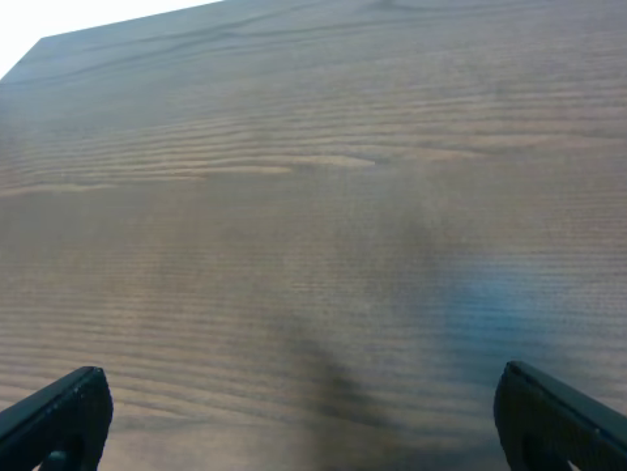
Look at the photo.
Along the camera's viewing axis, the point at <584, 267> is 22.7 cm out.
The z-distance from the camera to the point at <252, 279> is 26.4 cm.
In this image, the depth of the point at <148, 64> is roughly 48.7 cm.
The camera depth at the point at <385, 319> is 23.0 cm.
